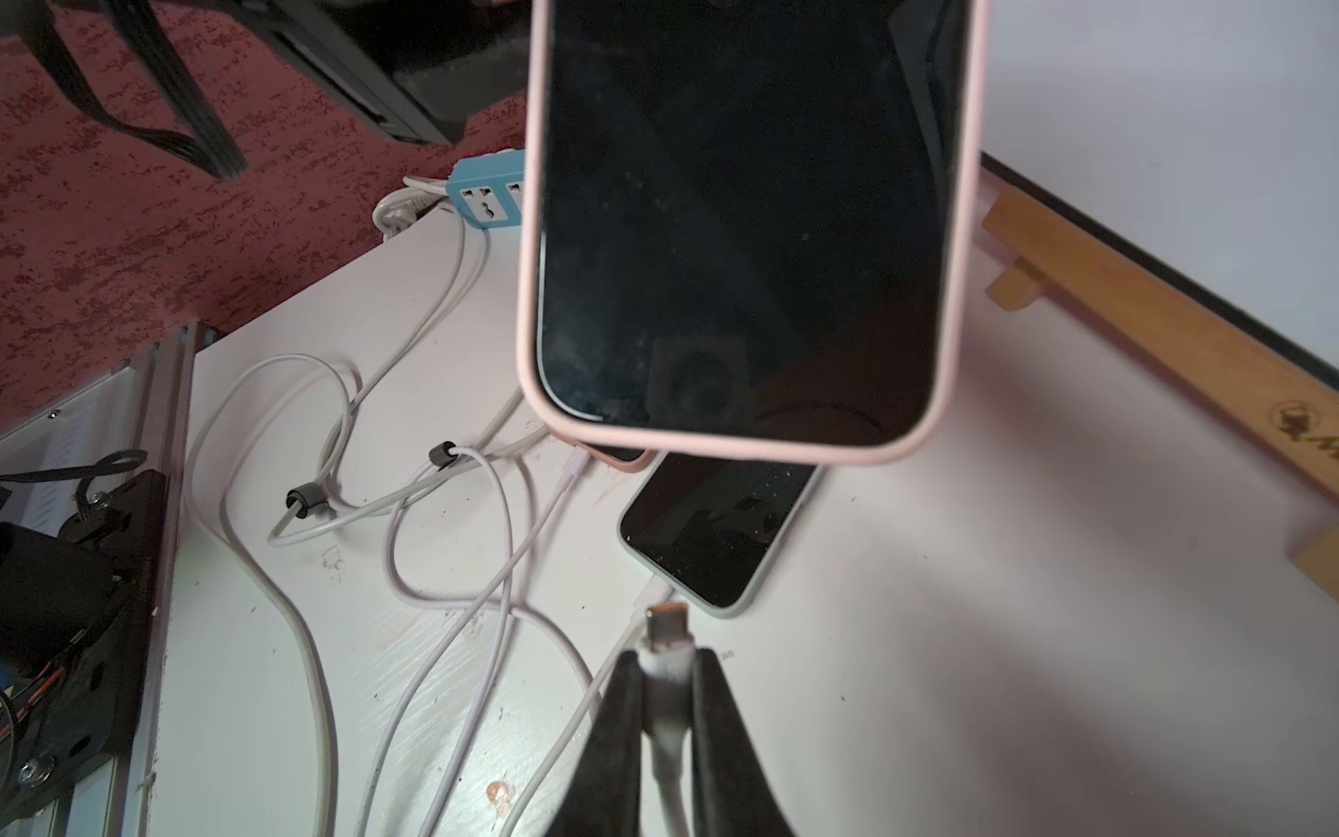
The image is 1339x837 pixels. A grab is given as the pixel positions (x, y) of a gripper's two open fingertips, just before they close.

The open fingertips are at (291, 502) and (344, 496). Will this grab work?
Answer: Yes

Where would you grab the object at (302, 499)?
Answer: [[271, 517], [358, 495]]

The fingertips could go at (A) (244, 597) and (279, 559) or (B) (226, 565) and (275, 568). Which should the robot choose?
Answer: A

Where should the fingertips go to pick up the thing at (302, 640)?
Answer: [[233, 586], [267, 548]]

